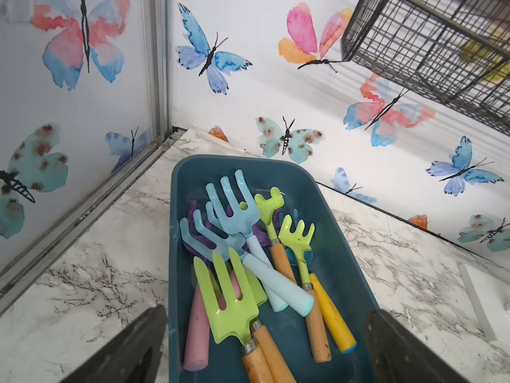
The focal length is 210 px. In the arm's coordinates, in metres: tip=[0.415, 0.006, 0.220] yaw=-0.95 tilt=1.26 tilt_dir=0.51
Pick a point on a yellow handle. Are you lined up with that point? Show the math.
Yellow handle: at (332, 317)
Going straight down, the gripper lands at: (205, 377)
Offset right in the picture ~ 0.157 m
Offset up in the picture ~ 0.063 m
Picture right, in the arm's axes = (cos(yaw), sin(yaw)) = (cos(-0.95), sin(-0.95)) = (0.582, -0.813)
Picture up, in the arm's axes = (-sin(yaw), cos(yaw)) = (0.813, 0.582)
Move = offset right * picture right + offset up * picture up = 0.157 * (0.582, -0.813) + 0.063 * (0.813, 0.582) = (0.143, -0.091) m
Goal = tip + move = (0.415, 0.006) + (0.143, -0.091) = (0.558, -0.085) m
Length of the move = sqrt(0.143**2 + (-0.091)**2) = 0.169 m
Lined up (within 0.02 m)? 0.169 >= 0.02, so no
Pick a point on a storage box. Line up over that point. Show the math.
Storage box: at (336, 265)
Going straight down, the gripper lands at: (205, 377)
Offset right in the picture ~ 0.173 m
Offset up in the picture ~ 0.130 m
Picture right, in the arm's axes = (cos(yaw), sin(yaw)) = (cos(-0.95), sin(-0.95)) = (0.582, -0.813)
Picture up, in the arm's axes = (-sin(yaw), cos(yaw)) = (0.813, 0.582)
Move = offset right * picture right + offset up * picture up = 0.173 * (0.582, -0.813) + 0.130 * (0.813, 0.582) = (0.206, -0.065) m
Goal = tip + move = (0.415, 0.006) + (0.206, -0.065) = (0.621, -0.059) m
Length of the move = sqrt(0.206**2 + (-0.065)**2) = 0.216 m
Lined up before the move (within 0.02 m)? 0.216 >= 0.02, so no
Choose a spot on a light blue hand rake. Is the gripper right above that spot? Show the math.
Light blue hand rake: at (236, 212)
Going straight down, the gripper lands at: (205, 377)
Offset right in the picture ~ 0.011 m
Offset up in the picture ~ 0.197 m
Picture right, in the arm's axes = (cos(yaw), sin(yaw)) = (cos(-0.95), sin(-0.95)) = (0.582, -0.813)
Picture up, in the arm's axes = (-sin(yaw), cos(yaw)) = (0.813, 0.582)
Move = offset right * picture right + offset up * picture up = 0.011 * (0.582, -0.813) + 0.197 * (0.813, 0.582) = (0.167, 0.106) m
Goal = tip + move = (0.415, 0.006) + (0.167, 0.106) = (0.582, 0.112) m
Length of the move = sqrt(0.167**2 + 0.106**2) = 0.198 m
Lined up (within 0.02 m)? 0.198 >= 0.02, so no
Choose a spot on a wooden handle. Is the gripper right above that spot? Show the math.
Wooden handle: at (271, 352)
Going straight down, the gripper lands at: (205, 377)
Offset right in the picture ~ 0.068 m
Offset up in the picture ~ 0.021 m
Picture right, in the arm's axes = (cos(yaw), sin(yaw)) = (cos(-0.95), sin(-0.95)) = (0.582, -0.813)
Picture up, in the arm's axes = (-sin(yaw), cos(yaw)) = (0.813, 0.582)
Move = offset right * picture right + offset up * picture up = 0.068 * (0.582, -0.813) + 0.021 * (0.813, 0.582) = (0.057, -0.043) m
Goal = tip + move = (0.415, 0.006) + (0.057, -0.043) = (0.472, -0.037) m
Length of the move = sqrt(0.057**2 + (-0.043)**2) = 0.071 m
Lined up (within 0.02 m)? 0.071 >= 0.02, so no
